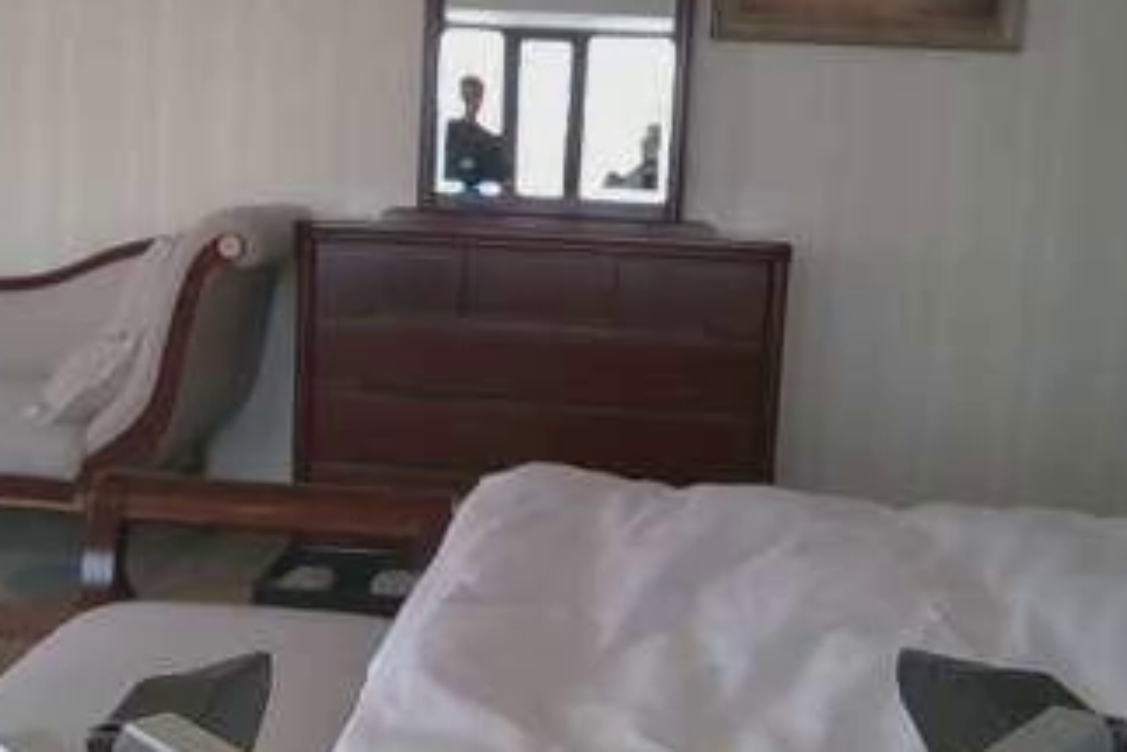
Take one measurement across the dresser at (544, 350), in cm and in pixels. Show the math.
True size: about 112.7 cm
Edges: (297, 346), (780, 355)
Apparent size = sqrt((780 - 297)^2 + (355 - 346)^2) = 483 px
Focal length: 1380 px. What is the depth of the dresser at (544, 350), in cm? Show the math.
Distance = focal length * true size / apparent size = 1380 * 112.7 / 483 = 322.0 cm
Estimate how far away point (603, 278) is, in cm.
320.4
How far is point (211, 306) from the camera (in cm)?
306.5
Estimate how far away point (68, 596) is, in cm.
300.2
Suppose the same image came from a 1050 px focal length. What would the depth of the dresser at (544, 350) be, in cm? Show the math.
Distance = focal length * true size / apparent size = 1050 * 112.7 / 483 = 245.0 cm
